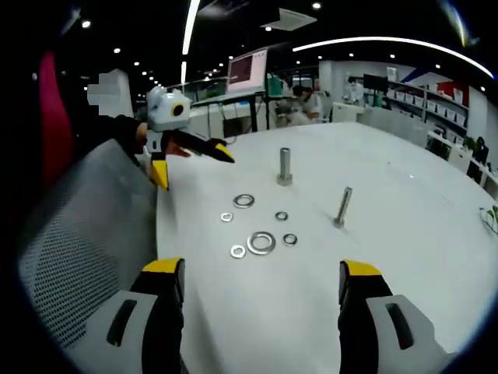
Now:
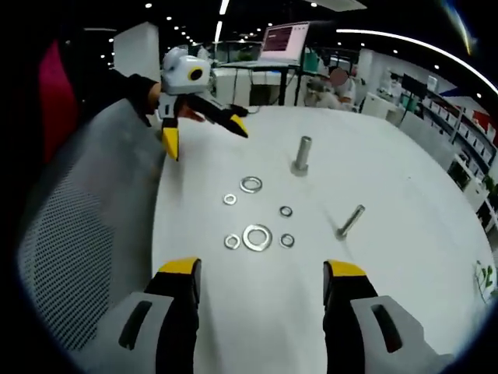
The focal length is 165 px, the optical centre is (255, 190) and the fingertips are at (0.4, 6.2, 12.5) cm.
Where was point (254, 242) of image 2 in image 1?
[259, 247]
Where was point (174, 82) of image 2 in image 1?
[159, 119]
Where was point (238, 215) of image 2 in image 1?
[237, 228]
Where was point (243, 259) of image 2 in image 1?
[251, 265]
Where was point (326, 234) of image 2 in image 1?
[324, 226]
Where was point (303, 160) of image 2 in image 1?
[286, 170]
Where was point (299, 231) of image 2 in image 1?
[298, 229]
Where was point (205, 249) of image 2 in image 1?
[213, 263]
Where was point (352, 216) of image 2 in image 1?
[342, 201]
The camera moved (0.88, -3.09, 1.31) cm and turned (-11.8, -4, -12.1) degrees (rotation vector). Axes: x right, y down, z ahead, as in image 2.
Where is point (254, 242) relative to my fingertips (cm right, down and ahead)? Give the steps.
Same point in image 1: (259, 247)
Lens distortion: small
Without the rotation = (259, 247) rotated by (11.8, 4, 12.1) degrees = (262, 212)
Disparity in y = 212 - 242 = -30 px
Pixels from centre = 212 - 190 = 22 px
Depth = (focal length · move down - pixels from centre · move ahead) / disparity = (165 · (-3.09) - 22 · 1.31) / (-30) = (-509.85 - 28.82) / (-30) = -538.67 / (-30) = 18.0 cm
Right of the camera ≈ -0.1 cm
Down from the camera ≈ 5.9 cm
Offset = (right, down, depth) - fingertips = (-0.1, 5.9, 18.0) - (0.4, 6.2, 12.5) = (-0.5, -0.3, 5.5) cm
Would closing now pinch that exact spot? no
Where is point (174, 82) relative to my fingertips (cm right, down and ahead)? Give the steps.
Same point in image 1: (159, 119)
Lens distortion: too large to triangulate
Estimated depth ≈ 19.0 cm
Right of the camera ≈ -12.3 cm
Down from the camera ≈ -16.5 cm
Offset = (right, down, depth) - fingertips = (-12.3, -16.5, 19.0) - (0.4, 6.2, 12.5) = (-12.7, -22.7, 6.5) cm
Would closing now pinch that exact spot? no
